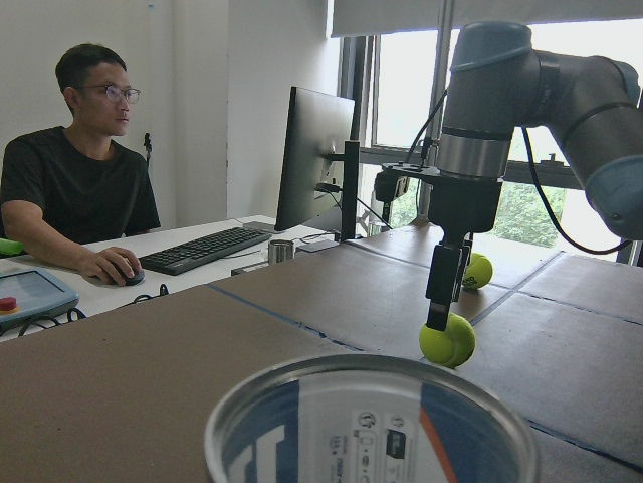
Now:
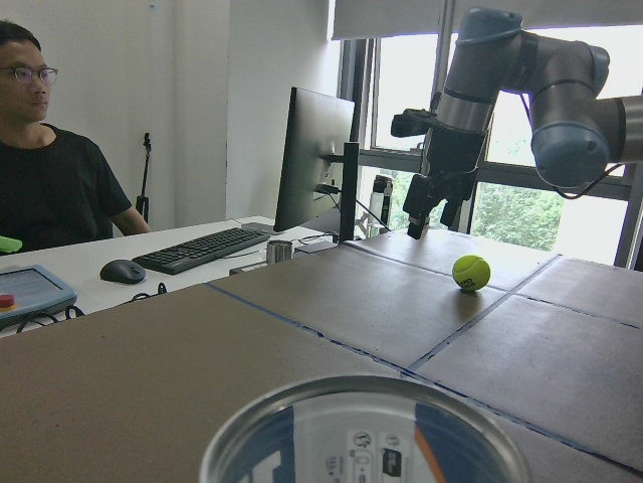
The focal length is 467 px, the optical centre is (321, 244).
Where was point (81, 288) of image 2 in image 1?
[83, 290]
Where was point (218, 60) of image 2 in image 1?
[217, 60]
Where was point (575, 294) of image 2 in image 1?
[578, 291]
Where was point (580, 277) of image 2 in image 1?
[583, 273]
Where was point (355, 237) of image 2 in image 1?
[356, 236]
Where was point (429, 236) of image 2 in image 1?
[430, 234]
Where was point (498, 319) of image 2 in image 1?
[501, 317]
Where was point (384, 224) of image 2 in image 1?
[385, 222]
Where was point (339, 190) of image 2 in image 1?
[340, 189]
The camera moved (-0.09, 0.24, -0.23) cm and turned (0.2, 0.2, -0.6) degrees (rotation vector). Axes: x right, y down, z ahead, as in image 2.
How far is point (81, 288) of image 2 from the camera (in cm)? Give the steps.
Match in image 1: (83, 290)
Lens distortion: small
With the camera's turn undone = (83, 290) rotated by (-0.2, -0.2, 0.6) degrees = (80, 289)
Parallax in x = 80 - 81 = -1 px, too small to triangulate
Depth ≈ 100.3 cm
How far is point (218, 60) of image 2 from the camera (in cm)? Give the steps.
Match in image 1: (217, 60)
Lens distortion: small
With the camera's turn undone = (217, 60) rotated by (-0.2, -0.2, 0.6) degrees = (217, 61)
Parallax in x = 217 - 218 = -1 px, too small to triangulate
Depth ≈ 229.6 cm
